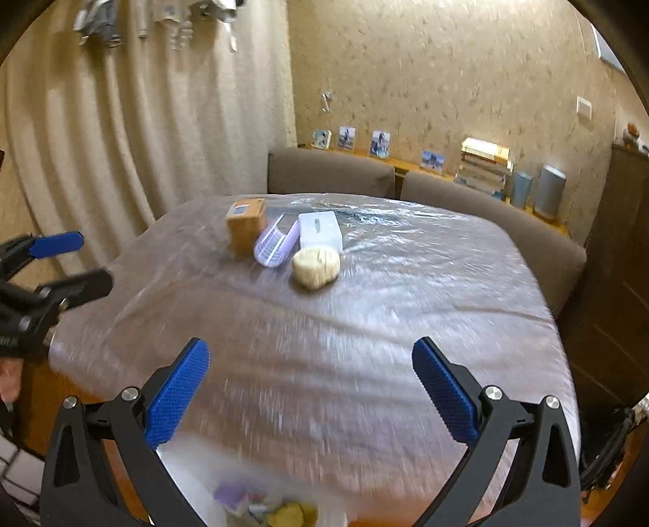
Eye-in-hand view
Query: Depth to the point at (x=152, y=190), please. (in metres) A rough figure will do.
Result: 1.09 metres.
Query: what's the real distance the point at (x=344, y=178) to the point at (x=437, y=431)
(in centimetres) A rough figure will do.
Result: 126 centimetres.
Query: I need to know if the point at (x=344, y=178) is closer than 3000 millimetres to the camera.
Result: Yes.
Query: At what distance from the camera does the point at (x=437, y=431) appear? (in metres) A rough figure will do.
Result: 0.15 metres.
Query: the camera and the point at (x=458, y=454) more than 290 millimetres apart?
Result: No.
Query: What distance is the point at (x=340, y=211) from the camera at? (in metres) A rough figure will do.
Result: 0.41 metres.
